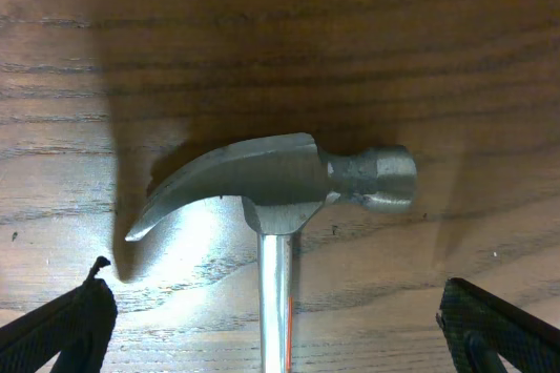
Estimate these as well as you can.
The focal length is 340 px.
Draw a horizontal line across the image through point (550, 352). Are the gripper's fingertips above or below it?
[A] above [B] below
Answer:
A
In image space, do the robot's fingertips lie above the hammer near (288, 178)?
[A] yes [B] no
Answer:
B
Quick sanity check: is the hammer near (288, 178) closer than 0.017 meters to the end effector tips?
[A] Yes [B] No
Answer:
B
